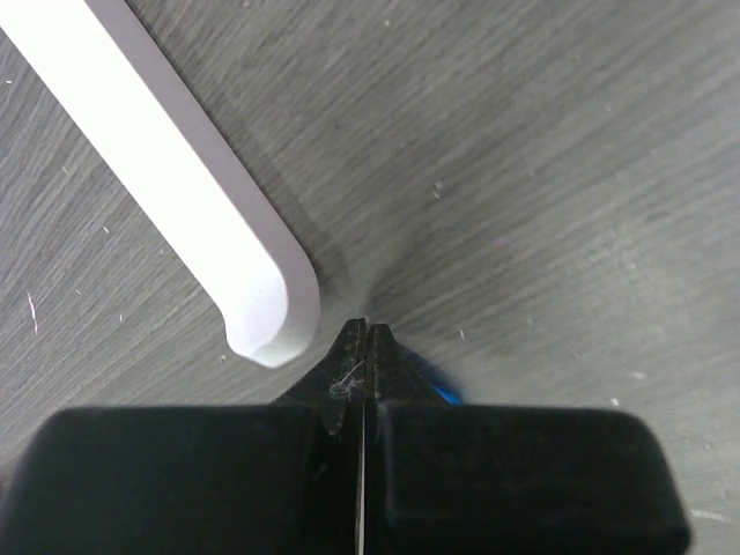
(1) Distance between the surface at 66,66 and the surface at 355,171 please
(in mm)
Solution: Approx. 89 mm.
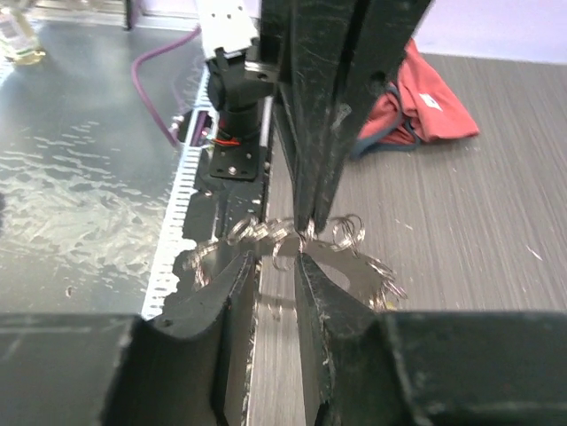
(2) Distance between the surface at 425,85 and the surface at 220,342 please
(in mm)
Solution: Approx. 590 mm.
